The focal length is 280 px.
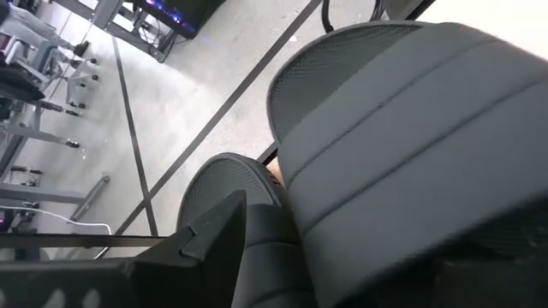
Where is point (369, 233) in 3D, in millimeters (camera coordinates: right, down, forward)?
(24, 20, 71)

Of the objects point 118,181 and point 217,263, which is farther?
point 118,181

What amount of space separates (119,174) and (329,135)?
2709mm

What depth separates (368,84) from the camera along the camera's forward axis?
0.09 meters

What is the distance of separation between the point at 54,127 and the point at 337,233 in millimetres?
5038

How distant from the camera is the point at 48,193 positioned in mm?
2443

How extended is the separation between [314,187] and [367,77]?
0.04m

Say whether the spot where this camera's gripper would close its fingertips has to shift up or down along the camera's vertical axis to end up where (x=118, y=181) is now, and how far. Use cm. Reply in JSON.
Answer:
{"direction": "down", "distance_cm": 19.9}

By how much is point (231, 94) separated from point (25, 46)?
2938mm

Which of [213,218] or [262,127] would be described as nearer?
[213,218]

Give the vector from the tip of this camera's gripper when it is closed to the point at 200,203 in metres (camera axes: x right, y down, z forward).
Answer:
(-0.054, 0.008, 0.052)

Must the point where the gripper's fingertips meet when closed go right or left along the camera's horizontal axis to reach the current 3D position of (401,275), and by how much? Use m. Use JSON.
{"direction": "right", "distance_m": 0.022}

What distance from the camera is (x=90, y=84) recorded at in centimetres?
352.4

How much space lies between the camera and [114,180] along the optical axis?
8.005 feet

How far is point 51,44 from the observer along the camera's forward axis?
318.5 centimetres

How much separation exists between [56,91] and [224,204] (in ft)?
15.16

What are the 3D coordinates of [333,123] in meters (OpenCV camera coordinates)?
(0.019, -0.011, 0.091)

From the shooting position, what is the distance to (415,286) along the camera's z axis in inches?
2.63

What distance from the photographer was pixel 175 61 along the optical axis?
231.3 cm

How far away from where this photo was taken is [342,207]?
0.258 ft

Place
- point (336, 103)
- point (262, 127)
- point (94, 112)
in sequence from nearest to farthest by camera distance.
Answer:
point (336, 103) → point (262, 127) → point (94, 112)

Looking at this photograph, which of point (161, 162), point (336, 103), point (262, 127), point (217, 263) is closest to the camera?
point (217, 263)

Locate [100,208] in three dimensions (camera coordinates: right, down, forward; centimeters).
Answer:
(-157.9, 46.6, 247.3)

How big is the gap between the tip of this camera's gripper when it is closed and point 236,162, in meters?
0.06

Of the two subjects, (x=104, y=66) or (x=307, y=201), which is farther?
(x=104, y=66)

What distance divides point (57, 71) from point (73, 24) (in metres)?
1.10

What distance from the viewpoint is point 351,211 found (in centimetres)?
7.7
